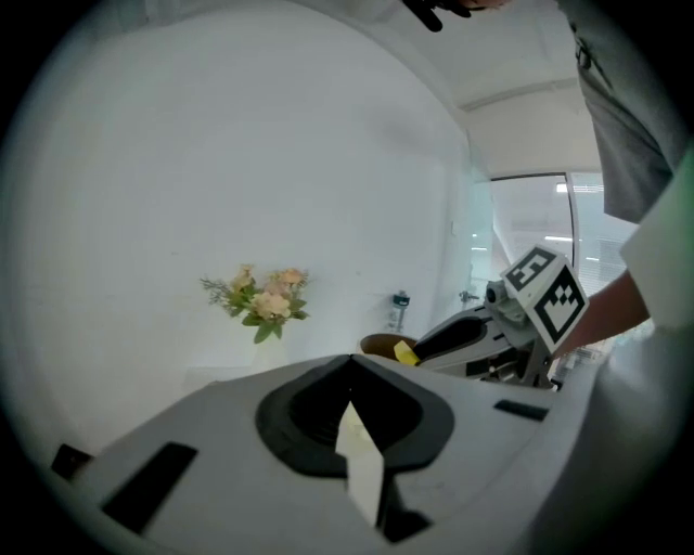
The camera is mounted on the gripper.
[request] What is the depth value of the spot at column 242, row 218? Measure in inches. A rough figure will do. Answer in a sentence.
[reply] Measured from the camera, the spot at column 242, row 218 is 14 inches away.
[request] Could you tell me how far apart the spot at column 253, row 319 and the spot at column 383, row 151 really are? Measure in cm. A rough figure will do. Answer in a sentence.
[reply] As the crow flies, the spot at column 253, row 319 to the spot at column 383, row 151 is 73 centimeters.
